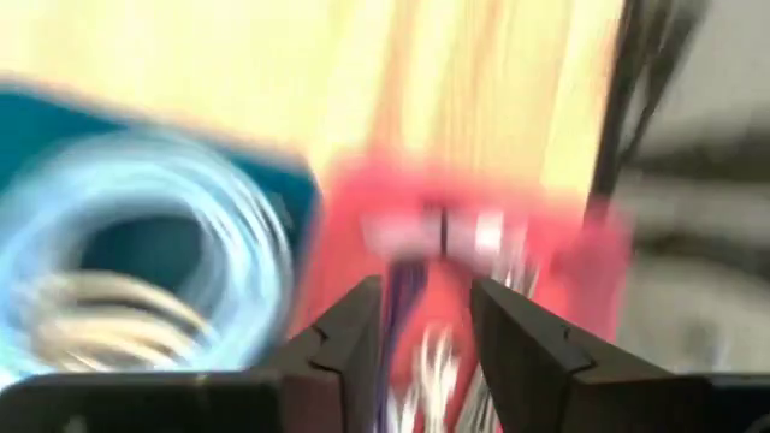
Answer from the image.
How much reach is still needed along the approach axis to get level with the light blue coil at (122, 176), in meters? 0.14
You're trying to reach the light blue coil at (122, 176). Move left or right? left
